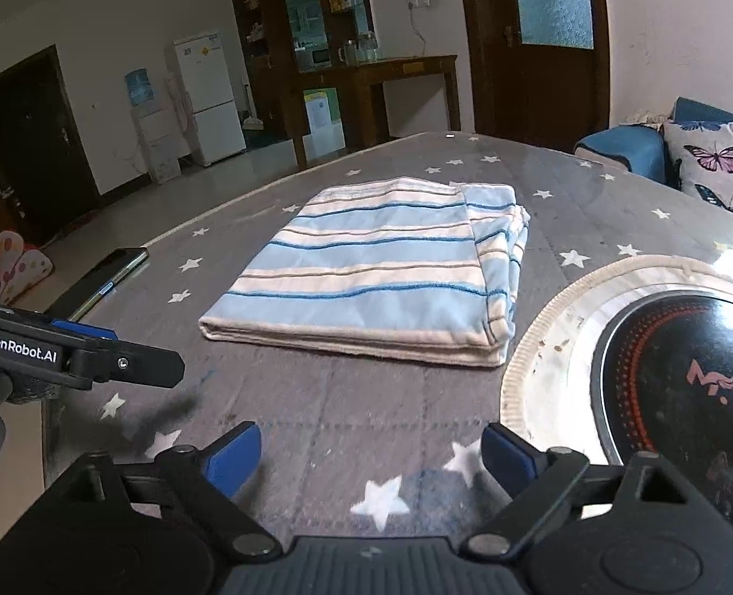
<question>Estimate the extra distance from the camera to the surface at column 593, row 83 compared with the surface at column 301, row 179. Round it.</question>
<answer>4 feet.</answer>
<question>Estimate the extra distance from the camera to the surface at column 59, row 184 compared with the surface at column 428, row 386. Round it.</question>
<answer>10 feet.</answer>
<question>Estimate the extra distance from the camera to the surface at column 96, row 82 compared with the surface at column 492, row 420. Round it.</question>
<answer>9 feet.</answer>
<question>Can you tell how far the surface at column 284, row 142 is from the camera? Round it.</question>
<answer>13 feet.</answer>
